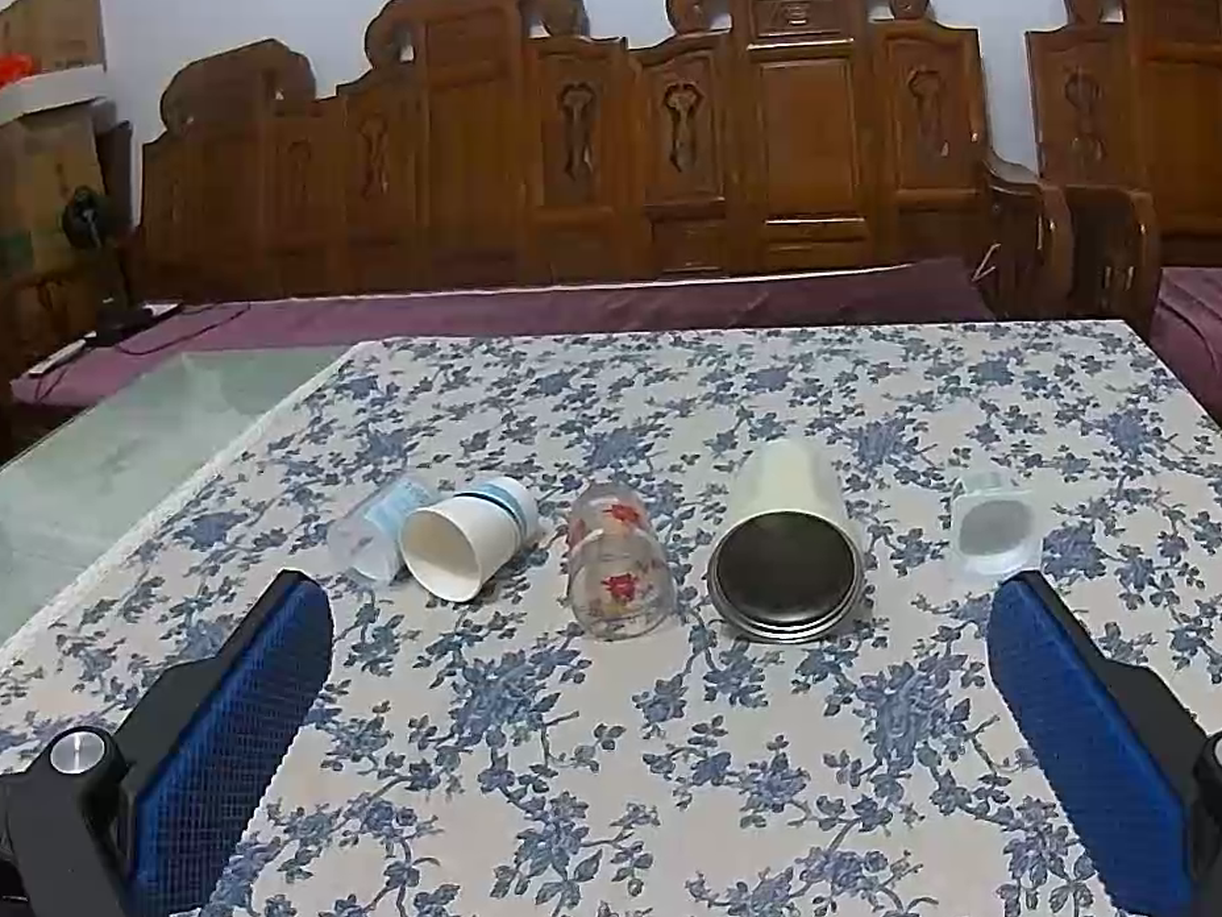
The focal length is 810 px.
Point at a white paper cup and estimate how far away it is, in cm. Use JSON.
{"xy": [454, 540], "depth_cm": 51.5}
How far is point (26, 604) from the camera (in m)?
0.526
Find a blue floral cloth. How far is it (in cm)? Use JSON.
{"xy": [681, 880], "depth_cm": 31.2}
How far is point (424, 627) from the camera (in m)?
0.503
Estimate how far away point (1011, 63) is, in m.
1.449
